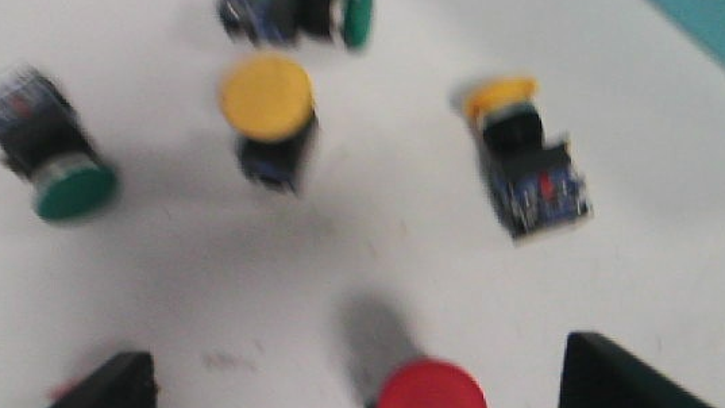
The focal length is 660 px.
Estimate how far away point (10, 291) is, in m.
0.321
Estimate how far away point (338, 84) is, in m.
0.356
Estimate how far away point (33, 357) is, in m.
0.311
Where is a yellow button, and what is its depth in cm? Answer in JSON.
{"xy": [267, 100], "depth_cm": 26.7}
